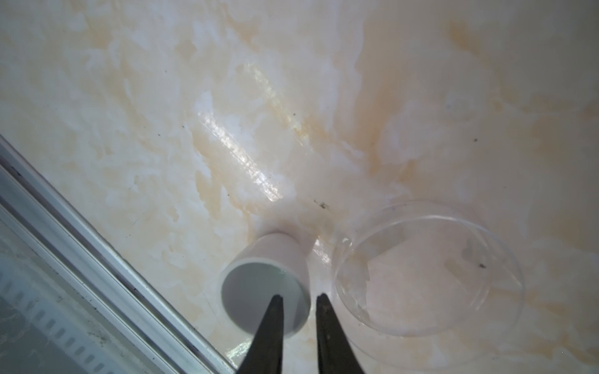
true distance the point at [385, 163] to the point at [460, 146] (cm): 3
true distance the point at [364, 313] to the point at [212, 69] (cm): 16
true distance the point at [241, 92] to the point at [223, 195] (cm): 6
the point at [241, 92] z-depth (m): 0.11
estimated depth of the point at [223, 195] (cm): 13
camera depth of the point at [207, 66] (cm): 11
